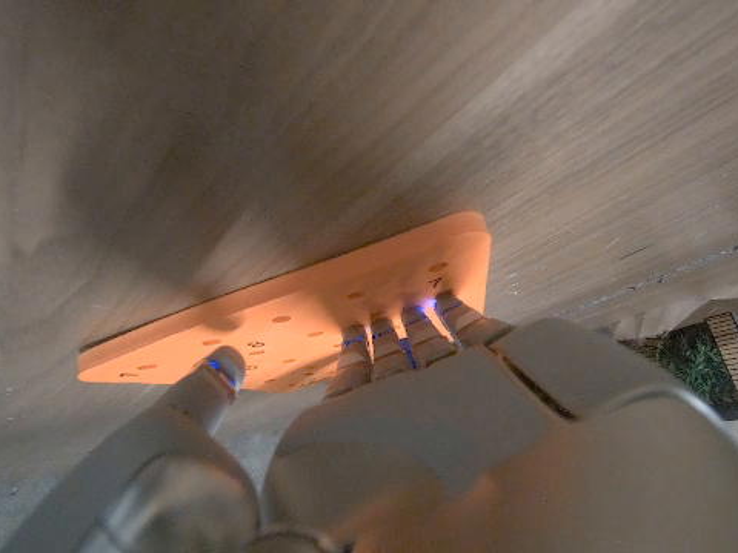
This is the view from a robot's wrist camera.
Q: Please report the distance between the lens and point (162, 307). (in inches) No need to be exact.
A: 4 in
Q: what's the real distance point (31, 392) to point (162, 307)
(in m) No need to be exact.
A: 0.09 m
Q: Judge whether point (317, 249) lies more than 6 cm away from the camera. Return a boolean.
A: True
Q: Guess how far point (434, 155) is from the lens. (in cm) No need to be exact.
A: 7 cm
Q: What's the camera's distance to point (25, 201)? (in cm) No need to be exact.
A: 6 cm
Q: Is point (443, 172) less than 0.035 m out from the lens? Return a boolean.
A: False
